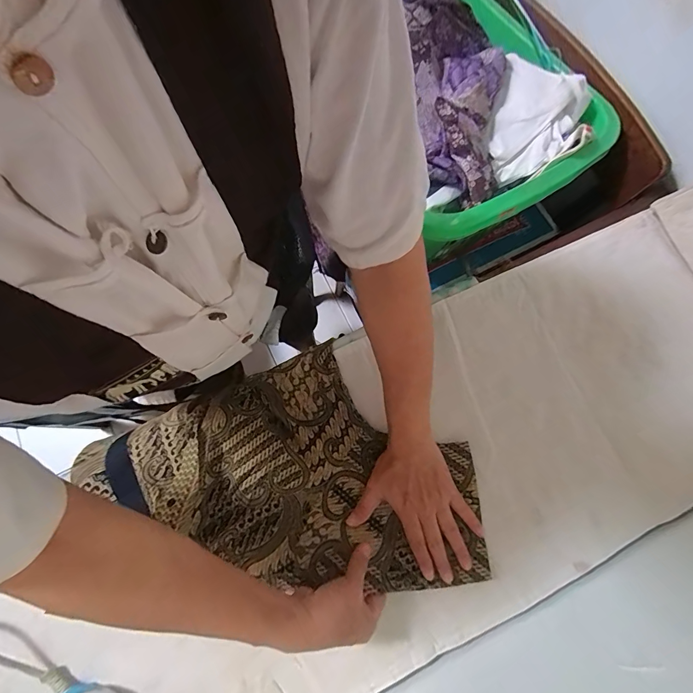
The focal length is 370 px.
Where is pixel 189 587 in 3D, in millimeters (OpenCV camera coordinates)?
(-136, 208, 319)

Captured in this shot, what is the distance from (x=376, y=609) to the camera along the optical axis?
0.426m

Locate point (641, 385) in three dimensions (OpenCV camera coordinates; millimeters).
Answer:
(415, 55, 519)

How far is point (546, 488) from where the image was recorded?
492 mm

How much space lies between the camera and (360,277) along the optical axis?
37.6cm

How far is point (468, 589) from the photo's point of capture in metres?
0.456

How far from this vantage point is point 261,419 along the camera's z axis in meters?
0.501

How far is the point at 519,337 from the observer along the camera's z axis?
54.6 cm

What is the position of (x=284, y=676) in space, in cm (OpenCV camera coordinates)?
(-7.4, 39.3, 44.0)

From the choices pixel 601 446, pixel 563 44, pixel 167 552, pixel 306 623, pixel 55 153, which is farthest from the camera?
pixel 563 44

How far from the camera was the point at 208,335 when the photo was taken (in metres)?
0.339

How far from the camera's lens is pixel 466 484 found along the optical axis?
1.597 feet

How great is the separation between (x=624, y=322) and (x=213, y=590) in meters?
0.621

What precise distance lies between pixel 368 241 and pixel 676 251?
21.78 inches

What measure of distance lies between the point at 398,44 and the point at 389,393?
32.2 centimetres

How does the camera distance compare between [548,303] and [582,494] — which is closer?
[582,494]

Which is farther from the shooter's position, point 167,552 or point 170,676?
point 170,676

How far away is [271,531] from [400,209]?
40.7 centimetres

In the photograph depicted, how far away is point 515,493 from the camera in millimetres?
489

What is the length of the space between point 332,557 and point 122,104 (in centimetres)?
47.2

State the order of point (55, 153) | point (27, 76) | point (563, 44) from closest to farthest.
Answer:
1. point (27, 76)
2. point (55, 153)
3. point (563, 44)

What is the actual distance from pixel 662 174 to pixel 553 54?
0.262 meters

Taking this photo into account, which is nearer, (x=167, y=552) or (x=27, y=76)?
(x=27, y=76)
